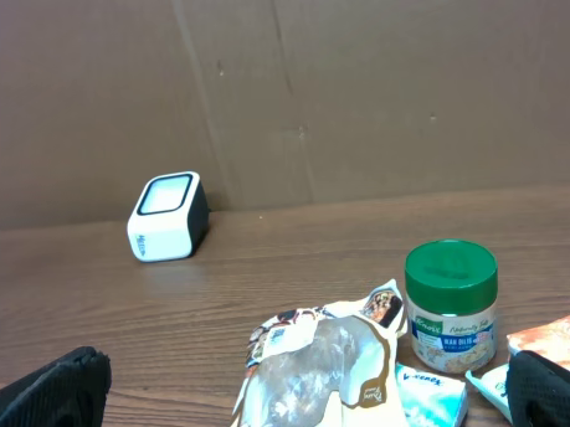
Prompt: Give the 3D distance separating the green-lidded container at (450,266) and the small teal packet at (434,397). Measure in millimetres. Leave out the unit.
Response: 90

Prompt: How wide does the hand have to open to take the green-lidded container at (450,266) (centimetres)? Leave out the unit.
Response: 5.9

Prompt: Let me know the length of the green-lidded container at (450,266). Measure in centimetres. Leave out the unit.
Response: 9.9

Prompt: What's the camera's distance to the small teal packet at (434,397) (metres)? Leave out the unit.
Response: 0.260

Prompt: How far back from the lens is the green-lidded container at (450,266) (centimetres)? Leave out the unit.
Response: 29.1

